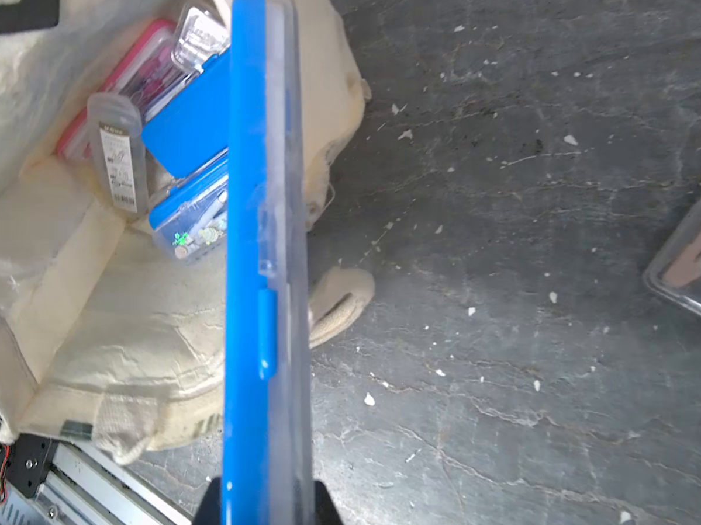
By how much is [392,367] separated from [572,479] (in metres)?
0.12

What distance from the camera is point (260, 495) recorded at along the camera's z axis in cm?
6.6

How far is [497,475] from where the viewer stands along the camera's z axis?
287 mm

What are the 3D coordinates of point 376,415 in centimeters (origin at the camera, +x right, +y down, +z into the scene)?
(1.7, 11.0, 30.8)

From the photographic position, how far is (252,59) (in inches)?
3.54

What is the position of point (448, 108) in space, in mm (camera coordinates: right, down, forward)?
(74, -116, 342)

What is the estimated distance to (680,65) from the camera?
31.4 cm

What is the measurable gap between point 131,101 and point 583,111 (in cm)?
33.0

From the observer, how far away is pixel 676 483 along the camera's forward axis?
0.27 metres

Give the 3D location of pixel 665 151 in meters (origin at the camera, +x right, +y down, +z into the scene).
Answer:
(0.199, -0.067, 0.305)

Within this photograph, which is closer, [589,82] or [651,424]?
[651,424]

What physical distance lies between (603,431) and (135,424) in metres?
0.30

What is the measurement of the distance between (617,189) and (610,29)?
0.367 ft

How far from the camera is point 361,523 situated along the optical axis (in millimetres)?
296

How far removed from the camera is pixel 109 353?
26.0 centimetres

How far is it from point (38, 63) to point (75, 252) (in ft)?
0.41

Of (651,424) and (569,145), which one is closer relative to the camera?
(651,424)

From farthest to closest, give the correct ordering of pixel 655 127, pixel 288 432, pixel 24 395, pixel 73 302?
pixel 655 127 → pixel 73 302 → pixel 24 395 → pixel 288 432

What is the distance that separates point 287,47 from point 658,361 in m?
0.29

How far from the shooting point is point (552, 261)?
1.004 ft

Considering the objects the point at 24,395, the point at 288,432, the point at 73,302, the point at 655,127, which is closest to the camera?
the point at 288,432

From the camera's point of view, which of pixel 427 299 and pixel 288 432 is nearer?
pixel 288 432

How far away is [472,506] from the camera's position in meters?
0.29
